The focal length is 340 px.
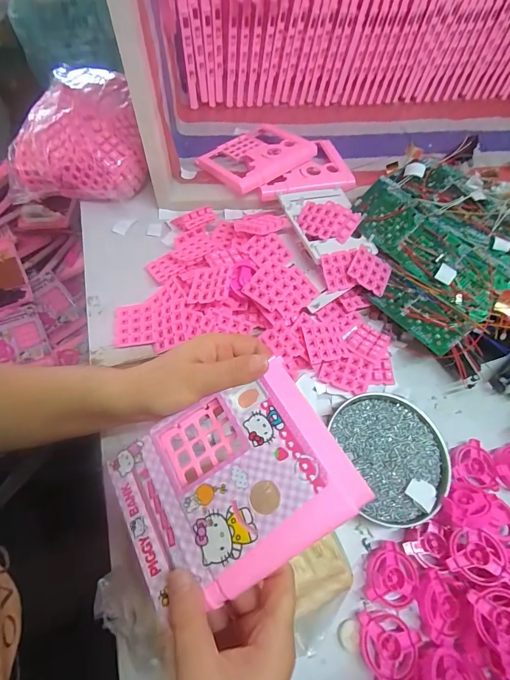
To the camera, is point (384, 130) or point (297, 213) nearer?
point (297, 213)

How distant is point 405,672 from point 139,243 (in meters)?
0.581

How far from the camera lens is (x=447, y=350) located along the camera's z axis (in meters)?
0.409

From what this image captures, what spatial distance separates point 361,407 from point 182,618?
0.914ft

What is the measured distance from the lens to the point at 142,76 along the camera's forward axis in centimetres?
41.8

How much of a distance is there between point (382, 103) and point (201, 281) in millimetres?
593

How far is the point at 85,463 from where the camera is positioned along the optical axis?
43.7 cm

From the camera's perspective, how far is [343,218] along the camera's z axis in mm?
474

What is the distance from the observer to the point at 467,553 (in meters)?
0.329

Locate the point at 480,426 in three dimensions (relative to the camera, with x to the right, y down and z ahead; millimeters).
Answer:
(277, 106, 416)

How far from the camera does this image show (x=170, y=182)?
52.3 cm

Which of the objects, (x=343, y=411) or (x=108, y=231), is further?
(x=108, y=231)

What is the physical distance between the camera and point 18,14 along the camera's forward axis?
4.642 ft

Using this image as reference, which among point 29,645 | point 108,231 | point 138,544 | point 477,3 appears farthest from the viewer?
point 477,3

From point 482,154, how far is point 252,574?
0.754m

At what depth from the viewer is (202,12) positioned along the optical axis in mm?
562

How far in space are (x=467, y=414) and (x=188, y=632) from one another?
0.385 meters

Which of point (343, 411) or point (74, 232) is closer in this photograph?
point (343, 411)

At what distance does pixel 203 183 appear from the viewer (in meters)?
0.564

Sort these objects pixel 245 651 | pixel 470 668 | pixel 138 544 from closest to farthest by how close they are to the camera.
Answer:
pixel 245 651, pixel 138 544, pixel 470 668

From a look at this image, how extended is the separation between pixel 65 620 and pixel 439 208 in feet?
2.310

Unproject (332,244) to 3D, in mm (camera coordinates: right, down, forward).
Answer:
(110, -136, 481)

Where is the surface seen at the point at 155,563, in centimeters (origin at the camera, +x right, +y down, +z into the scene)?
(-6.8, 15.2, 23.1)
